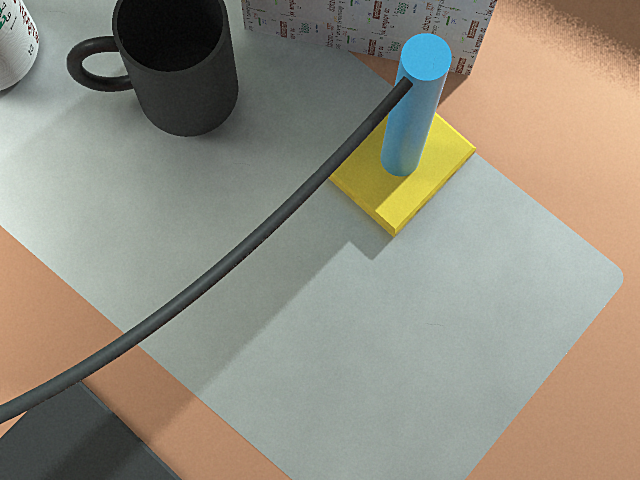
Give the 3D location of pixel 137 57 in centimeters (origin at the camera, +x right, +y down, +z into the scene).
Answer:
(-12.2, -12.2, 80.0)

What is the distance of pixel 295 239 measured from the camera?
80.9 cm

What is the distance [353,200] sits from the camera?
0.813 metres

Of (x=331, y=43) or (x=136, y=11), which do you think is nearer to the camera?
(x=136, y=11)

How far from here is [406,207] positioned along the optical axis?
80.0 cm

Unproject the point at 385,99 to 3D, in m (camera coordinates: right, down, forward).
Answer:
(0.035, -0.075, 0.641)

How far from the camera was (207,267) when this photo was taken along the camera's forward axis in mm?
804

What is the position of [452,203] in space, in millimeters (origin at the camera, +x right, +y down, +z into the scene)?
(90, -25, 816)

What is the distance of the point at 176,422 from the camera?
2.561 ft

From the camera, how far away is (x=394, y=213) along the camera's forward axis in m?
0.799

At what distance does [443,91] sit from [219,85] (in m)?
0.166

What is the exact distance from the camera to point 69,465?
2.489 feet

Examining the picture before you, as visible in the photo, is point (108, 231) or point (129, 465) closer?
point (129, 465)

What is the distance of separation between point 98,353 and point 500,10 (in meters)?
0.438

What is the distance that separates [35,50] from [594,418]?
451 mm

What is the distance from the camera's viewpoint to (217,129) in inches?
32.53

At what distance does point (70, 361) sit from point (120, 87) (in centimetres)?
18.5

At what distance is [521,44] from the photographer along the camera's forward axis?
843 mm

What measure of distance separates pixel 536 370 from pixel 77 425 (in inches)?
11.82

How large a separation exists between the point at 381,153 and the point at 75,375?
1.087 feet

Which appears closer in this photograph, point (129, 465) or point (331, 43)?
point (129, 465)
